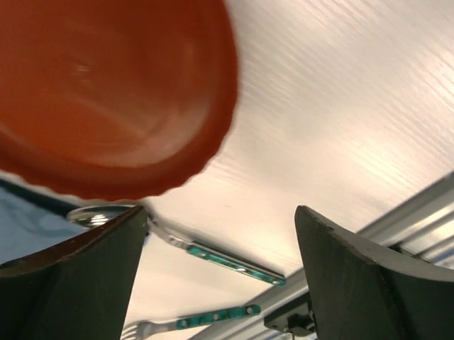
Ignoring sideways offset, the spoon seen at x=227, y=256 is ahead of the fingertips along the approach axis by 25 millimeters.
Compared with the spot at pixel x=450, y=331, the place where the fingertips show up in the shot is higher.
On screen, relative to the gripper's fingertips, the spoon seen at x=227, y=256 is lower.
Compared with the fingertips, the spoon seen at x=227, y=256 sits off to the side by 4 millimeters to the right.
